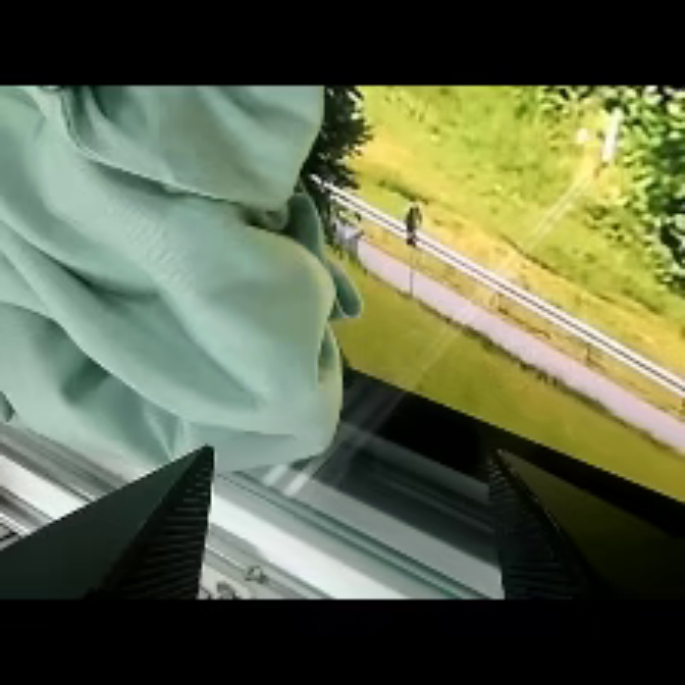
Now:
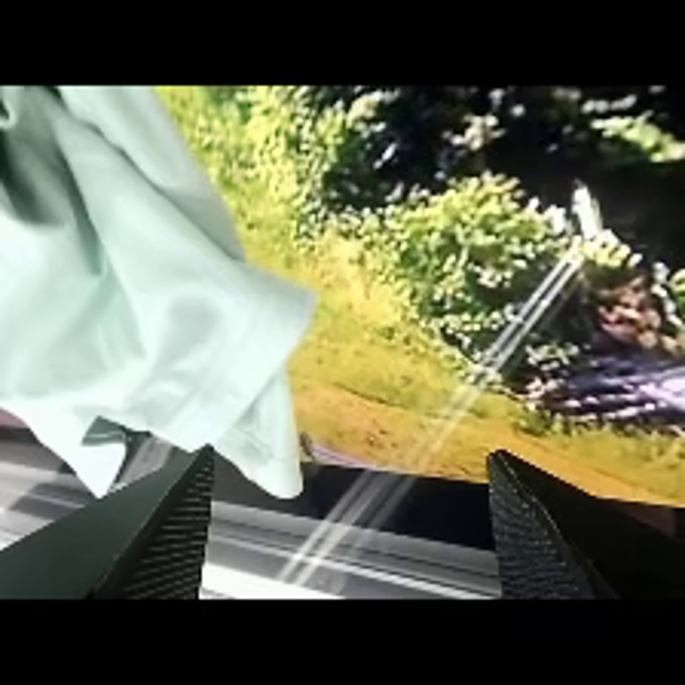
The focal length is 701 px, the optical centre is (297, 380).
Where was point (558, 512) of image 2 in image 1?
on the gripper
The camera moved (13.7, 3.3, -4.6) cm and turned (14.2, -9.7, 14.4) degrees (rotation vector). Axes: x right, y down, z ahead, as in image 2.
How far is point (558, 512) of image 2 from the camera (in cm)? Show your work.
In image 1: it moves with the camera, so can't triangulate
Estimated depth ≈ 14.2 cm
